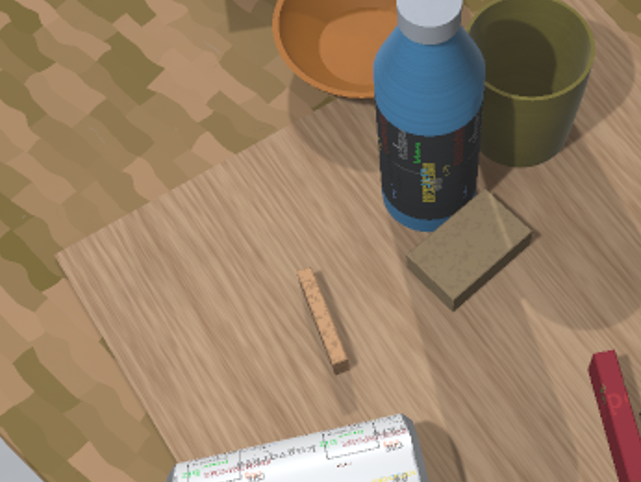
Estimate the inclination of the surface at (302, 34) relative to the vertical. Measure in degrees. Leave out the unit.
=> 47
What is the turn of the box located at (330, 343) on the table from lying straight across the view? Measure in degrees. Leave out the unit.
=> 71
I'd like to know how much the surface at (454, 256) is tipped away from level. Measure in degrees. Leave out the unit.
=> 0
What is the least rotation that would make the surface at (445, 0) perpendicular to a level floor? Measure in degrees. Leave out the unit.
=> 90
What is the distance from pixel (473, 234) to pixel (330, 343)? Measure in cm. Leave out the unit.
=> 10.3
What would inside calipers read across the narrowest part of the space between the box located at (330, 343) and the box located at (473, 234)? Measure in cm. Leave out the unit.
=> 5.2
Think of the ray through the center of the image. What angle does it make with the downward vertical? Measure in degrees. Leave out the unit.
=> 28
